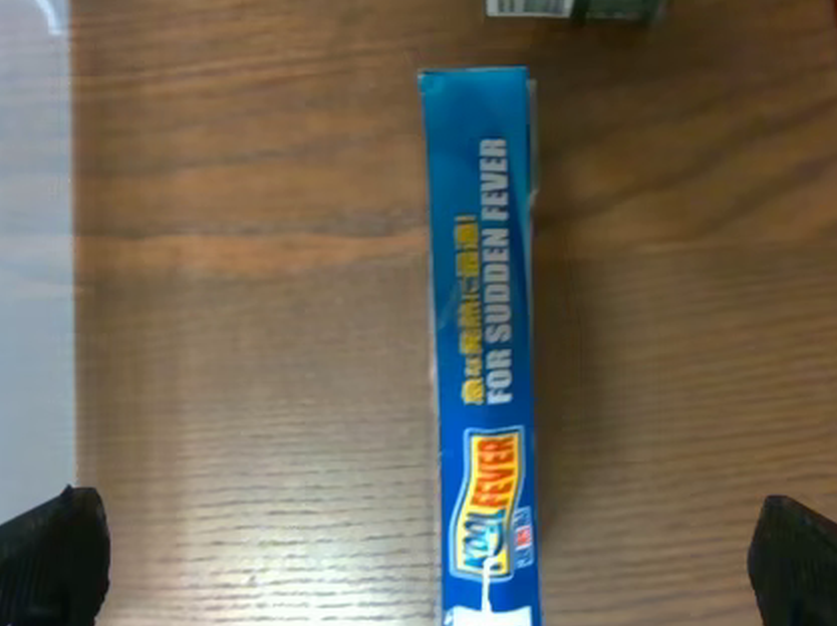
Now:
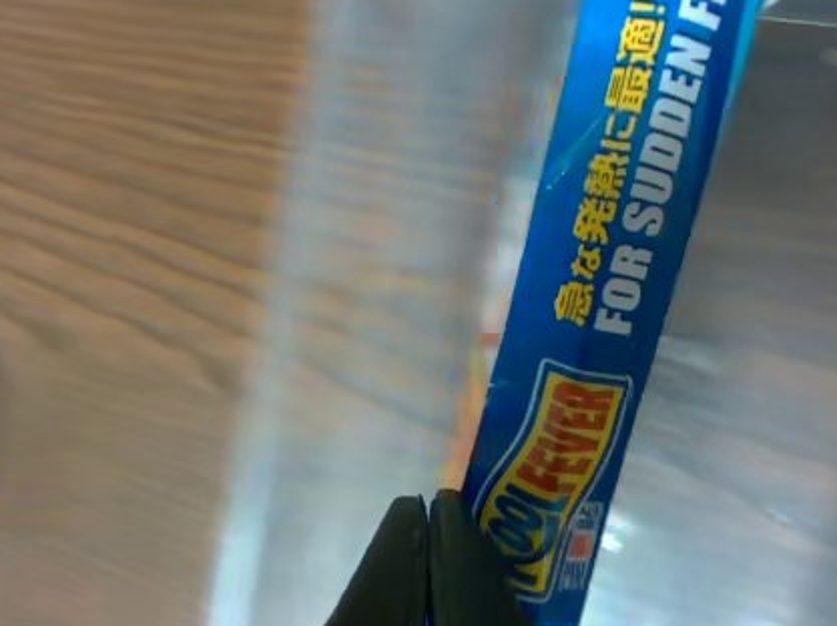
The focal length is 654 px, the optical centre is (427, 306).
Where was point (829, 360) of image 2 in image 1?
[44, 167]
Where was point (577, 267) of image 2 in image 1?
moved
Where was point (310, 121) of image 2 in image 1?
out of view
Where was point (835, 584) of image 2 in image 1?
[83, 310]
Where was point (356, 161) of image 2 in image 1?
out of view
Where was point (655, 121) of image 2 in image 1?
moved
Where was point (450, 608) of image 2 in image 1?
on the gripper
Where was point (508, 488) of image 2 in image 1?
on the gripper
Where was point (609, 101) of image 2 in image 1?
moved
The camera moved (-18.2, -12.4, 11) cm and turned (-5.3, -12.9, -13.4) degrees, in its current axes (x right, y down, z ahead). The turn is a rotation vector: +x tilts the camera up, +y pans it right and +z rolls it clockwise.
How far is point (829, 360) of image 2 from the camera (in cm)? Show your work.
Match in image 1: (44, 167)
Lens distortion: small
Corrected for the turn = (44, 167) rotated by (5.3, 12.9, 13.4) degrees = (258, 55)
Shift in x = 258 − 829 = -571 px
Pixels from centre = 258 − 427 = -169 px
Depth = (focal length × move right − pixels from centre × move ahead) / shift = (654 × (-18.2) − (-169) × 11) / (-571) = (-11902.8 − (-1859)) / (-571) = -10043.8 / (-571) = 17.6 cm
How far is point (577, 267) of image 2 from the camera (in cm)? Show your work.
Match in image 1: it moved, so can't triangulate
Depth ≈ 8.6 cm
